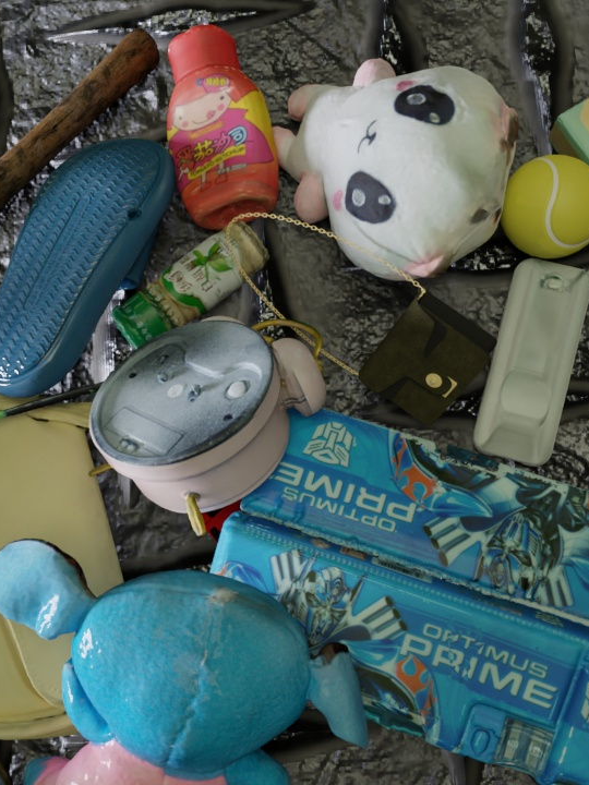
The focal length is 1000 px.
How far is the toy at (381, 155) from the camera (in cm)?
64.9
